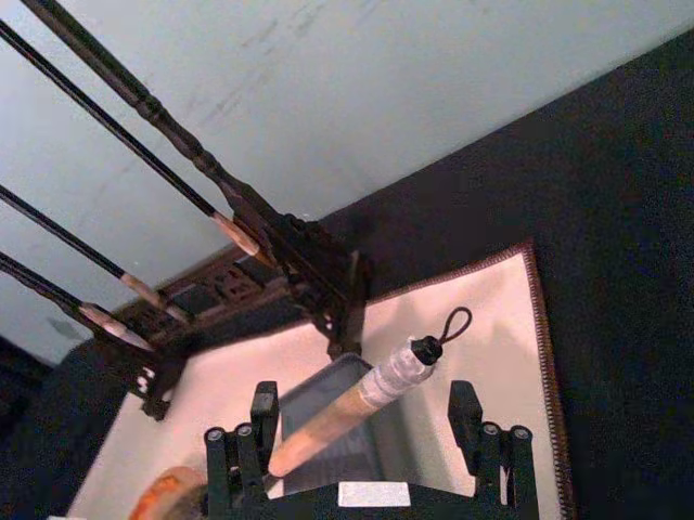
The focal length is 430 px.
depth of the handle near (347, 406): 17.1 centimeters
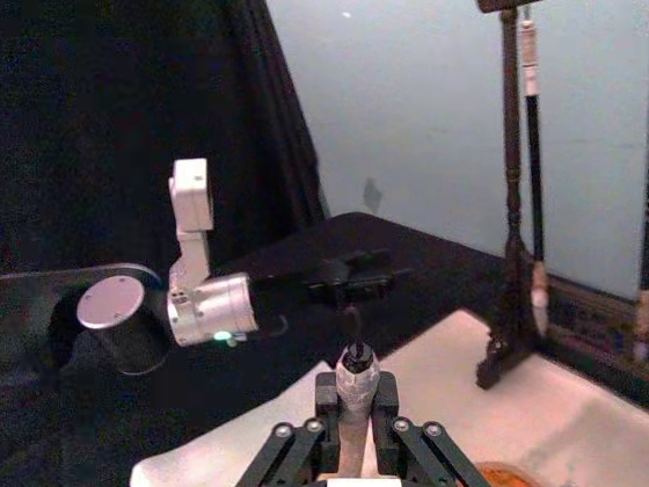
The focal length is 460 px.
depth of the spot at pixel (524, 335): 44.3 centimeters
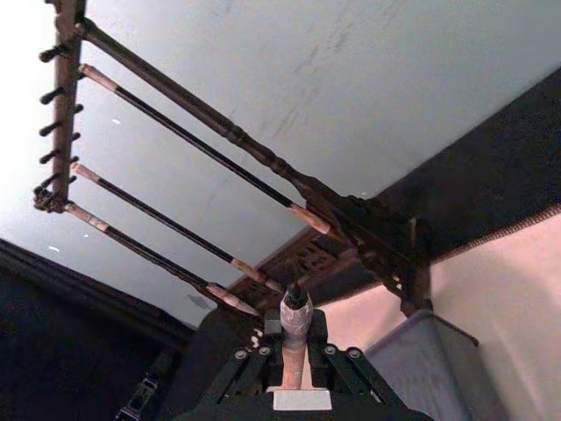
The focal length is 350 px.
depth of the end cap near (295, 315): 14.7 centimeters
